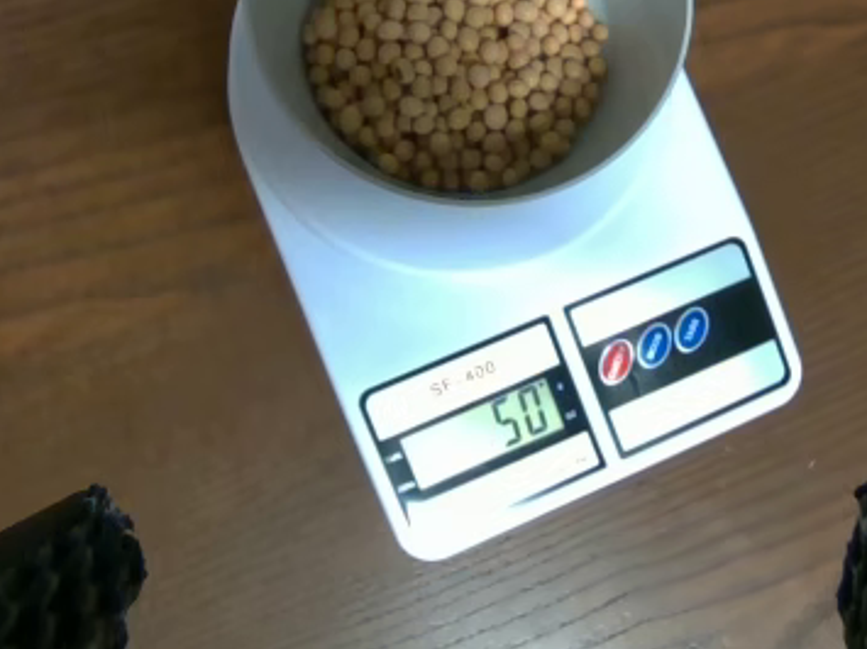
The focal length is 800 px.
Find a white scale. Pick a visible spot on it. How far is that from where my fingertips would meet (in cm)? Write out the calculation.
Where the fingertips would meet: at (490, 550), depth ≈ 9.5 cm
White scale: at (553, 337), depth ≈ 26.5 cm
Forward = object depth - fingertip depth = 26.5 - 9.5 = 17.0 cm
Right of the fingertips ≈ 1.9 cm
Down from the fingertips ≈ -1.1 cm
Distance = √(forward² + right² + down²) = √(17.0² + 1.9² + (-1.1)²) = 17.1 cm
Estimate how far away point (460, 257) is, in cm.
24.2
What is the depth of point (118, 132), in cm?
27.7
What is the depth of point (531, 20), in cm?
24.5
